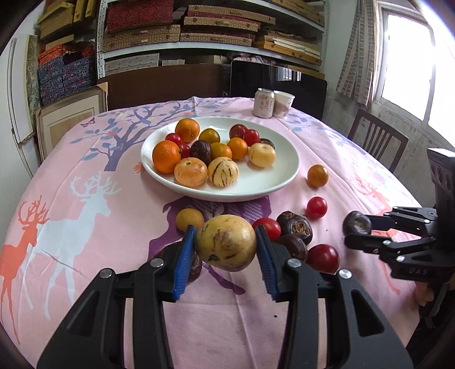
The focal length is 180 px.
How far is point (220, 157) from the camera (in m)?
0.226
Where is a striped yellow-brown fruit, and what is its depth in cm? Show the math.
Pixel: (223, 169)
Edges: (212, 161), (233, 182)
Size in pixels = sqrt((233 - 212)^2 + (182 - 161)^2) = 30 px
Real size: about 3.9 cm
Distance from the camera = focal length * real size / size in pixels = 180 * 3.9 / 30 = 23.4 cm
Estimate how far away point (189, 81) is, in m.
1.026
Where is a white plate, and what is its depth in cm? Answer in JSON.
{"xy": [255, 182], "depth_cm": 24.7}
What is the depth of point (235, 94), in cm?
111.2
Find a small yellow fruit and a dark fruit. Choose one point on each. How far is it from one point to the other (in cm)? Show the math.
Small yellow fruit: at (187, 217), depth: about 17.2 cm
Dark fruit: at (201, 150), depth: about 23.7 cm
Gap across the image: about 8.1 cm
Depth gap = 23.7 - 17.2 = 6.5 cm
Total distance = sqrt(gap across the image^2 + depth gap^2) = sqrt(8.1^2 + 6.5^2) = 10.4 cm
